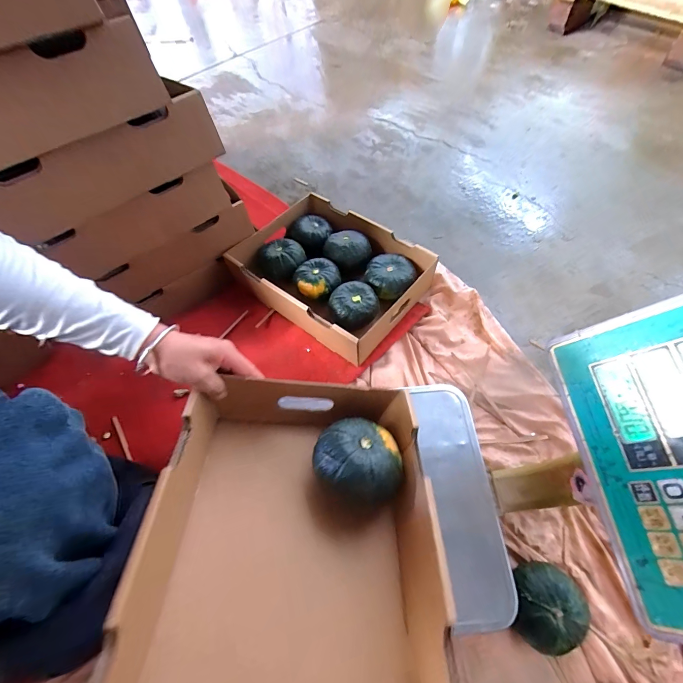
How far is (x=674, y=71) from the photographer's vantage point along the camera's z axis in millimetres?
1049

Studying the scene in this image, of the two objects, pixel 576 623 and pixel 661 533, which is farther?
pixel 576 623

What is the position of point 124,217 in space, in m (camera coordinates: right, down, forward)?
(-0.332, -0.191, 0.532)

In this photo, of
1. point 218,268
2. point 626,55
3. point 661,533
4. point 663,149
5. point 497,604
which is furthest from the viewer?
point 626,55

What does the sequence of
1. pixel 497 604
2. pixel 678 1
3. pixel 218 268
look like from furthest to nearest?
pixel 678 1 > pixel 218 268 > pixel 497 604

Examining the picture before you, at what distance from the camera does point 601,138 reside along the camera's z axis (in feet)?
3.02

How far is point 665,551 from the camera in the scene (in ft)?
0.80

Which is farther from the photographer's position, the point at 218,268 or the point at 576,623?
the point at 218,268

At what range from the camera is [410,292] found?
61.3 cm

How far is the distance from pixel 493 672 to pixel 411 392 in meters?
0.37

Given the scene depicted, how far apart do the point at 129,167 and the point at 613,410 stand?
65.7cm

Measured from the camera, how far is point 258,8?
148.9cm

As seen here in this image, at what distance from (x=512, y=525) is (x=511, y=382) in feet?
0.74

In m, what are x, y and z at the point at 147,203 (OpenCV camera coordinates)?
(-0.304, -0.217, 0.543)

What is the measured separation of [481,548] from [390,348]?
33.9cm

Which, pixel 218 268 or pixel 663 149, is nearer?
pixel 218 268

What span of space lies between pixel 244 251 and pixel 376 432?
491mm

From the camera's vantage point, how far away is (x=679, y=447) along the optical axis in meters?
0.25

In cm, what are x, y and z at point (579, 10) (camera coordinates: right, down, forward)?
(81.7, -113.2, 112.6)

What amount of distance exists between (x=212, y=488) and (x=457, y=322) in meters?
0.51

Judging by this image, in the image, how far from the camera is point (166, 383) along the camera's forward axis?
24.38 inches

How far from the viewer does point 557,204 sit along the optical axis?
0.81m

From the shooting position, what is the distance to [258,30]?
5.117 ft
